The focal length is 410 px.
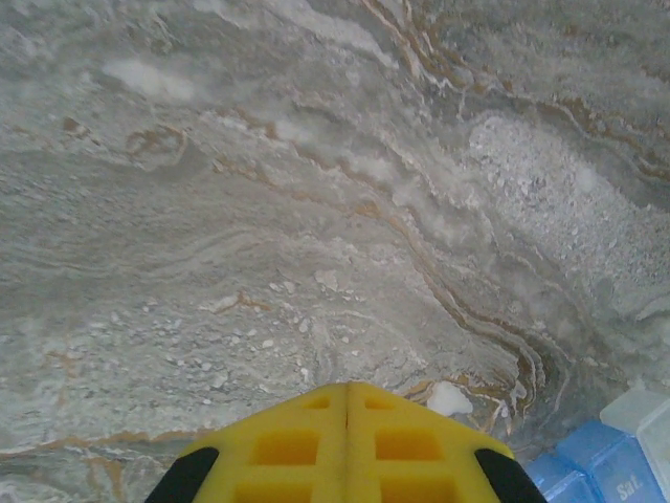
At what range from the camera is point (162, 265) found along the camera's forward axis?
0.512 ft

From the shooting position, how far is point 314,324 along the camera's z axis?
0.168 meters

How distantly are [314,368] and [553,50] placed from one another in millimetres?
188

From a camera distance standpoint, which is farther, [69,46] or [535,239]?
[535,239]

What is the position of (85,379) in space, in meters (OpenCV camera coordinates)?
(-0.093, 0.047, 0.148)

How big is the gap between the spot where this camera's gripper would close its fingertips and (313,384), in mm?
77

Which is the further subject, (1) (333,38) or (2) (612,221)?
(2) (612,221)

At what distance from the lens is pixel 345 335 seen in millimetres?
171

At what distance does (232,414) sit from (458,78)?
0.174m

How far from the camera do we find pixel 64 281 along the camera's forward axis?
148 mm

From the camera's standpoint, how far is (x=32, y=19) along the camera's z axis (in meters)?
0.149

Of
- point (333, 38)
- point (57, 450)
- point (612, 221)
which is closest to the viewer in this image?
point (57, 450)

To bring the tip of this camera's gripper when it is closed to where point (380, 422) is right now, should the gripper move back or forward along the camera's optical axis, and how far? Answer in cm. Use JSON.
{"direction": "back", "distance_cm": 2.1}

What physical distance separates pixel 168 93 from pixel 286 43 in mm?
52

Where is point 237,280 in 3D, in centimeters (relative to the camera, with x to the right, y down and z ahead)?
(-4.1, 1.1, 16.2)

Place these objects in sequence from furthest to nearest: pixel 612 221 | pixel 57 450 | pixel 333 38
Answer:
pixel 612 221 → pixel 333 38 → pixel 57 450

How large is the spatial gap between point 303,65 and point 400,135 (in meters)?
0.051

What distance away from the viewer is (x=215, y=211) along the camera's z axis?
0.161m

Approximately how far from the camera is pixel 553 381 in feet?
0.629

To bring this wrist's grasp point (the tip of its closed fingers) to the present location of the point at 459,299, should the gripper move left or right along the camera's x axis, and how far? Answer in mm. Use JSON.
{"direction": "right", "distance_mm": 52}

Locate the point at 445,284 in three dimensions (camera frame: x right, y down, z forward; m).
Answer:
(0.046, 0.014, 0.181)

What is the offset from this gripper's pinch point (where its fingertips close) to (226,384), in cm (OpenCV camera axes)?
(-4.5, 1.6, 6.7)

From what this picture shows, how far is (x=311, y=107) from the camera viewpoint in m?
0.171

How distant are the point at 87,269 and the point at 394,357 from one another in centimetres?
12.5

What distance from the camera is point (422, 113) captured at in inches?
7.17

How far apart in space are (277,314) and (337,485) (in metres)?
0.112
